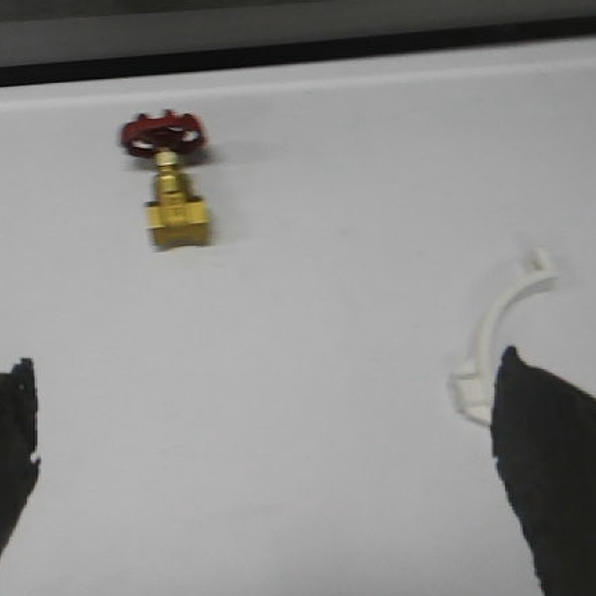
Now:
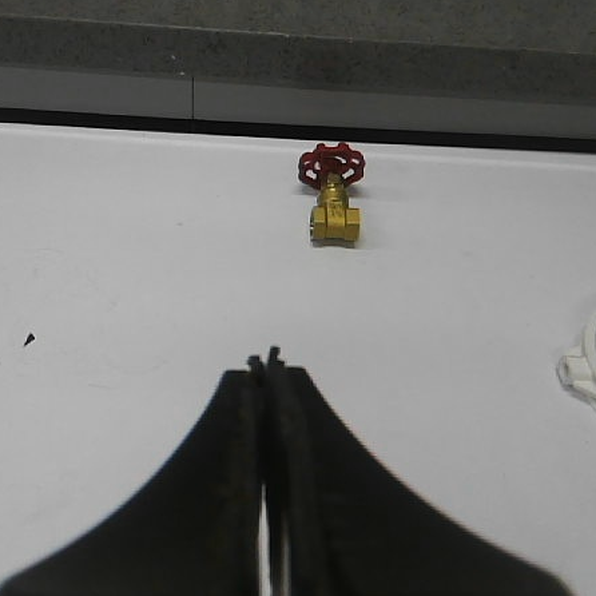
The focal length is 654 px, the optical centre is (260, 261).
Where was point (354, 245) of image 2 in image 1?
[207, 242]
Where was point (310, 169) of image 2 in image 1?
[138, 141]
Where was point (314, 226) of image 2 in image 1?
[151, 229]
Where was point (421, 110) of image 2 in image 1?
[276, 24]
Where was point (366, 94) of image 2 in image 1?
[199, 15]
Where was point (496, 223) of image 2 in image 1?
[378, 177]
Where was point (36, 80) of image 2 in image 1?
out of view
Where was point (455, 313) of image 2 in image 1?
[330, 325]
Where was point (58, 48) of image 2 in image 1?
out of view
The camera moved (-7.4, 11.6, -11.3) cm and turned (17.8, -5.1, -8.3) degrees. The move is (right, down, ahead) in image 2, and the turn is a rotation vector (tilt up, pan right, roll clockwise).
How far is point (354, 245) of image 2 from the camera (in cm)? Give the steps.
Same point in image 1: (207, 242)
Lens distortion: small
Corrected for the turn = (207, 242) rotated by (-17.8, 5.1, 8.3) degrees = (253, 446)
Shift in y = 446 - 245 = 201 px
Pixels from centre = 446 - 261 = 185 px
Depth = (focal length · move down - pixels from centre · move ahead) / shift = (654 · 11.6 - 185 · (-11.3)) / 201 = (7586.4 - (-2090.5)) / 201 = 9676.9 / 201 = 48.1 cm
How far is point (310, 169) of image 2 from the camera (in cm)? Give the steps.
Same point in image 1: (138, 141)
Lens distortion: small
Corrected for the turn = (138, 141) rotated by (-17.8, 5.1, 8.3) degrees = (202, 334)
Shift in y = 334 - 169 = 165 px
Pixels from centre = 334 - 261 = 73 px
Depth = (focal length · move down - pixels from centre · move ahead) / shift = (654 · 11.6 - 73 · (-11.3)) / 165 = (7586.4 - (-824.9)) / 165 = 8411.3 / 165 = 51.0 cm
